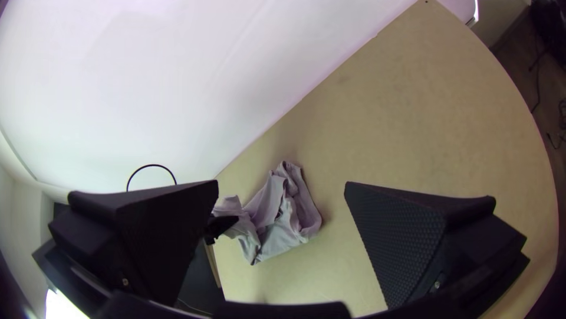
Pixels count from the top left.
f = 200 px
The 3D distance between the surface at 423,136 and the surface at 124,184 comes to 117.2 centimeters.
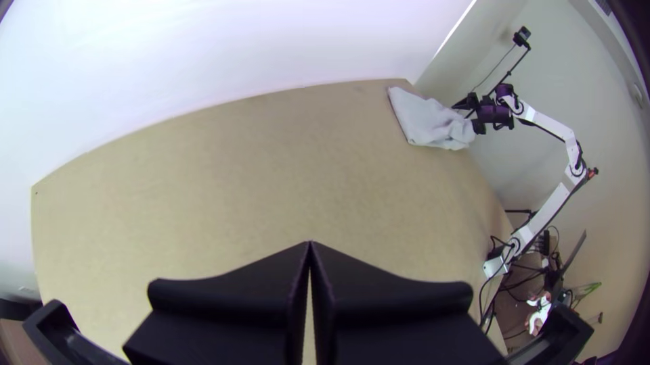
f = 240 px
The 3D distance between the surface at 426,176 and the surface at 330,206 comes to 30.0 centimeters.
